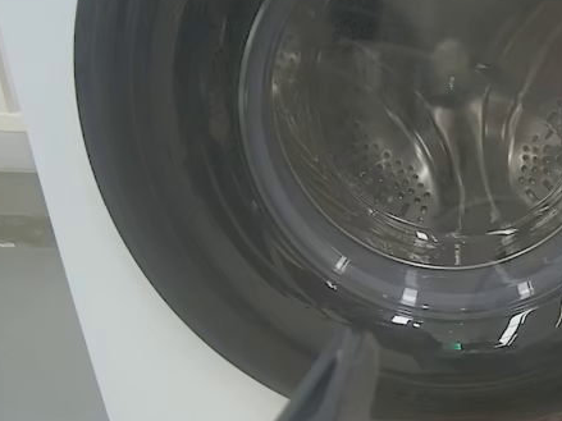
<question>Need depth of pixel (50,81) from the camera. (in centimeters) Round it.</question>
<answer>49</answer>
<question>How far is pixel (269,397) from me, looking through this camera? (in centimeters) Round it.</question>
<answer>57</answer>
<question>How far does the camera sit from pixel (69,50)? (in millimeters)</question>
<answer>476</answer>
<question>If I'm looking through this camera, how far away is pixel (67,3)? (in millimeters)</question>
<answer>464</answer>
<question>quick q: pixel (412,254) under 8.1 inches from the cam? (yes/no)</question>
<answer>No.</answer>
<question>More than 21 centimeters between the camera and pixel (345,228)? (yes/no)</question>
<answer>Yes.</answer>
